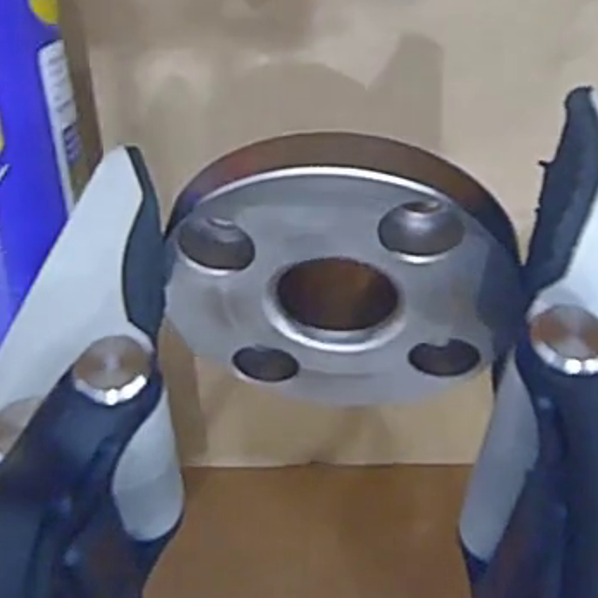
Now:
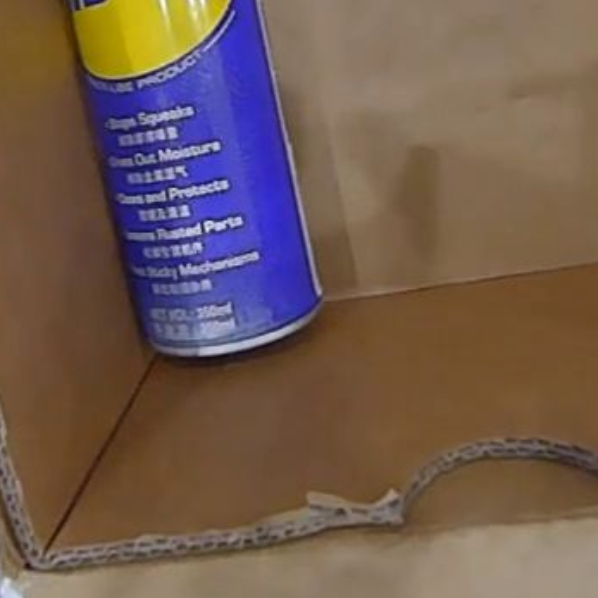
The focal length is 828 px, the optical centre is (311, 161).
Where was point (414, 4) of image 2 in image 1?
[314, 112]
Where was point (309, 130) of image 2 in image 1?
hidden
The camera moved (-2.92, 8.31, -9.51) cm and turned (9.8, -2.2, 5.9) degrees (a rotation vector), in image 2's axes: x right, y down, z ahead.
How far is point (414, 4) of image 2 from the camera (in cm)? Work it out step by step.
In image 1: (314, 112)
Lens distortion: small
Without the rotation = (314, 112) rotated by (-9.8, 2.2, -5.9) degrees = (348, 252)
Disparity in y = 252 - 4 = 248 px
Pixels from centre = 252 - 161 = 91 px
Depth = (focal length * move down - pixels from centre * move ahead) / disparity = (828 * 8.31 - 91 * (-9.51)) / 248 = (6880.68 - (-865.41)) / 248 = 7746.09 / 248 = 31.2 cm
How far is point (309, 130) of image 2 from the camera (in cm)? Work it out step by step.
In image 1: hidden, so can't triangulate
Estimated depth ≈ 32.1 cm
